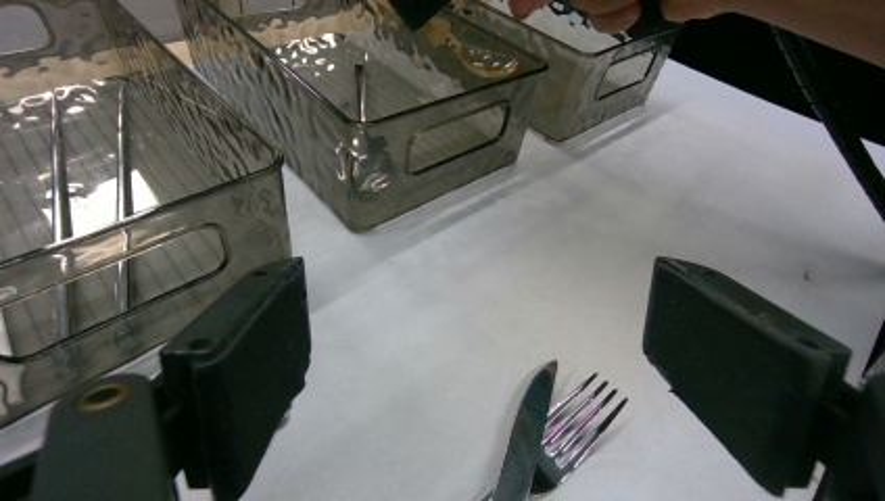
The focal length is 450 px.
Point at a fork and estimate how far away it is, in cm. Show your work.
Location: (570, 441)
Edge pixels: (548, 423), (590, 453)
Size in the image = √((590 − 548)² + (453 − 423)²) = 52 px
True size ≈ 2.2 cm
Depth = focal length × true size ÷ size in the image = 450 × 2.2 ÷ 52 = 19.0 cm
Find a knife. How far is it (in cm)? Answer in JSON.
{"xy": [524, 451], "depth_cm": 19.2}
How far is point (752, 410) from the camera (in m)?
0.071
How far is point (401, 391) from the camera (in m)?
0.210
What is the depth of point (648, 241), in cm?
30.6
